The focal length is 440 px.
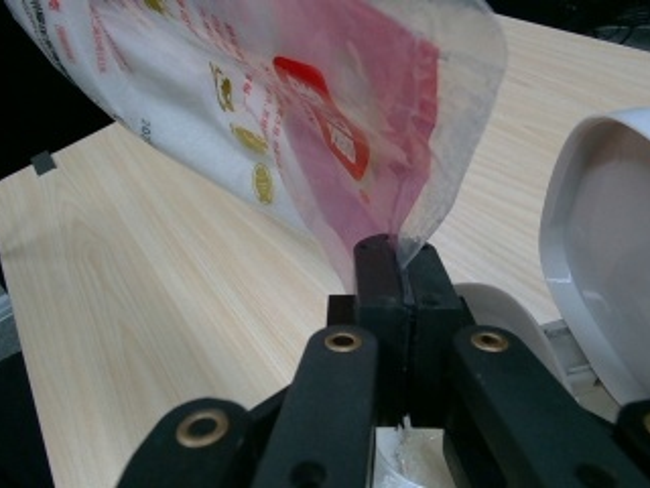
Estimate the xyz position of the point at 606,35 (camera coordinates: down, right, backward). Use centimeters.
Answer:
(-75.6, 102.1, -152.8)

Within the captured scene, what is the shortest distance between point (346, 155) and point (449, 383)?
69mm

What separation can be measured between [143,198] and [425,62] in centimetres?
39.6

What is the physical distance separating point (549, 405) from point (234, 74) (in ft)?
0.418

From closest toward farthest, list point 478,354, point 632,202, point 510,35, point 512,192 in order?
point 478,354 → point 632,202 → point 512,192 → point 510,35

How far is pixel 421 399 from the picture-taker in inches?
3.13

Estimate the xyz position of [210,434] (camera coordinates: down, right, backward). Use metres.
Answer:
(0.024, -0.015, -0.058)

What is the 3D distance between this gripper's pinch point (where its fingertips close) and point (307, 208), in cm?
5.4

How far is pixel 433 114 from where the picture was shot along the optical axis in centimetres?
9.0

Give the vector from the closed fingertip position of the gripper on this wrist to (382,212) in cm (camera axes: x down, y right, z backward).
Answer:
(-1.5, -0.1, -0.4)

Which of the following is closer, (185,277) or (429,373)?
(429,373)

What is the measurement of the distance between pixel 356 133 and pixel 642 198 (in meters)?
0.073

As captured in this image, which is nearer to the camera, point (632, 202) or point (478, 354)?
point (478, 354)

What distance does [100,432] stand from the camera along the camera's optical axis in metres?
0.279

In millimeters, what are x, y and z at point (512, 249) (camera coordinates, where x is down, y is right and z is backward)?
(4, 130, -298)

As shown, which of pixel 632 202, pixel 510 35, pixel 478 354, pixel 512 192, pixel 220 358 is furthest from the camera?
pixel 510 35

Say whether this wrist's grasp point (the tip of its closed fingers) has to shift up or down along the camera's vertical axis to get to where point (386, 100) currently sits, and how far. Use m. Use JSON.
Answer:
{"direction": "up", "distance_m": 0.037}

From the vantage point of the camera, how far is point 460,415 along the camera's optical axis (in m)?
0.072

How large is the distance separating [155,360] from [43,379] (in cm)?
8.2

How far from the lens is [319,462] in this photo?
0.162 ft

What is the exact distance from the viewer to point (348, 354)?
6.9 centimetres

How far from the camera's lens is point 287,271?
0.330 m

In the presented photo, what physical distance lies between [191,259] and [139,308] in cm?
5.3

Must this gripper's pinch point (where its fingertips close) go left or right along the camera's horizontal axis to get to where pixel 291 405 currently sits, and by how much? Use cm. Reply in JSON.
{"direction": "left", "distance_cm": 2.0}

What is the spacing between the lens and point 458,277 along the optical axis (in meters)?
0.293

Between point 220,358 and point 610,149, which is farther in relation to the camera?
point 220,358

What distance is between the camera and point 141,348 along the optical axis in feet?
1.029
